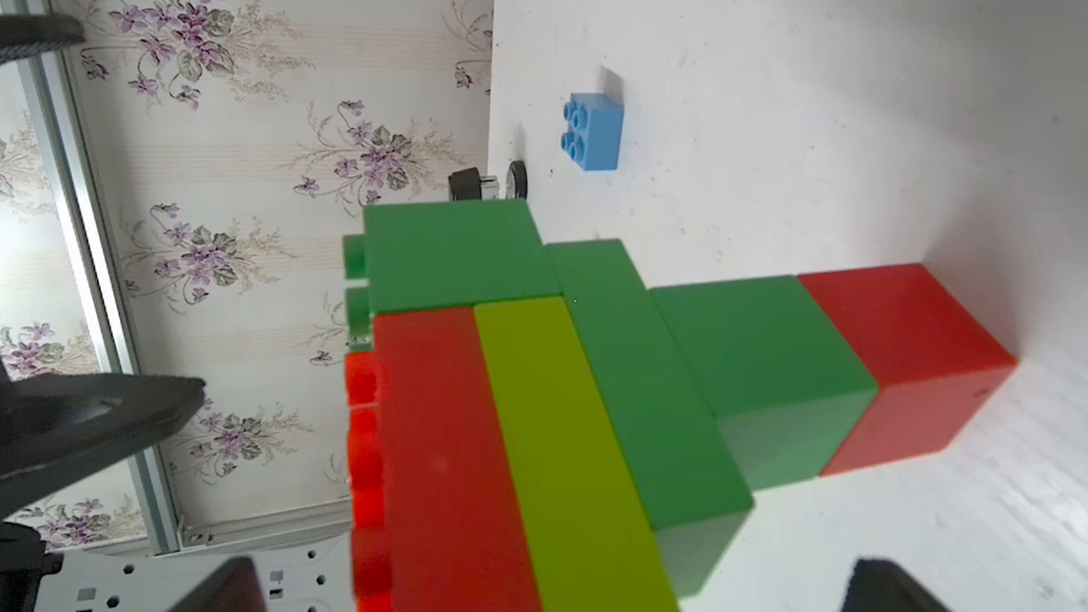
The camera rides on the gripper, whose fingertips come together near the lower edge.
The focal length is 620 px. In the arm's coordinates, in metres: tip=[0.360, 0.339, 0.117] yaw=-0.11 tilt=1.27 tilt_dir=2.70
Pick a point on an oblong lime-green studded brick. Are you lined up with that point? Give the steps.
Oblong lime-green studded brick: at (609, 605)
Where the gripper would land if it went straight down: (698, 563)
Offset right in the picture ≈ 0.011 m, after correcting for the viewing angle (in raw pixels, the point is left of the landing spot)
Offset up in the picture ≈ 0.005 m, after correcting for the viewing angle (in raw pixels, the point is below the landing spot)
Picture right, in the arm's axes = (cos(yaw), sin(yaw)) = (cos(-0.11), sin(-0.11)) = (0.994, -0.110)
Picture up, in the arm's axes = (-sin(yaw), cos(yaw)) = (0.110, 0.994)
Move = offset right * picture right + offset up * picture up = 0.011 * (0.994, -0.110) + 0.005 * (0.110, 0.994) = (0.011, 0.004) m
New position = tip + move = (0.360, 0.339) + (0.011, 0.004) = (0.371, 0.343) m
Distance to move = sqrt(0.011^2 + 0.004^2) = 0.012 m
Lined up (within 0.02 m)? 0.012 < 0.02, so yes
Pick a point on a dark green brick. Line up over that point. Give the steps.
Dark green brick: at (787, 387)
Where the gripper would land if it went straight down: (698, 563)
Offset right in the picture ≈ -0.011 m, after correcting for the viewing angle (in raw pixels, the point is right of the landing spot)
Offset up in the picture ≈ 0.021 m
Picture right, in the arm's axes = (cos(yaw), sin(yaw)) = (cos(-0.11), sin(-0.11)) = (0.994, -0.110)
Picture up, in the arm's axes = (-sin(yaw), cos(yaw)) = (0.110, 0.994)
Move = offset right * picture right + offset up * picture up = -0.011 * (0.994, -0.110) + 0.021 * (0.110, 0.994) = (-0.009, 0.022) m
New position = tip + move = (0.360, 0.339) + (-0.009, 0.022) = (0.351, 0.361) m
Distance to move = sqrt((-0.009)^2 + 0.022^2) = 0.024 m
Lined up before the move (within 0.02 m)? 0.024 >= 0.02, so no
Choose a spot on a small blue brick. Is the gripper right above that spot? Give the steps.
Small blue brick: at (591, 113)
Where the gripper would land if it went straight down: (698, 563)
Offset right in the picture ≈ -0.217 m
Offset up in the picture ≈ 0.080 m
Picture right, in the arm's axes = (cos(yaw), sin(yaw)) = (cos(-0.11), sin(-0.11)) = (0.994, -0.110)
Picture up, in the arm's axes = (-sin(yaw), cos(yaw)) = (0.110, 0.994)
Move = offset right * picture right + offset up * picture up = -0.217 * (0.994, -0.110) + 0.080 * (0.110, 0.994) = (-0.207, 0.103) m
New position = tip + move = (0.360, 0.339) + (-0.207, 0.103) = (0.153, 0.442) m
Distance to move = sqrt((-0.207)^2 + 0.103^2) = 0.231 m
Lined up (within 0.02 m)? 0.231 >= 0.02, so no
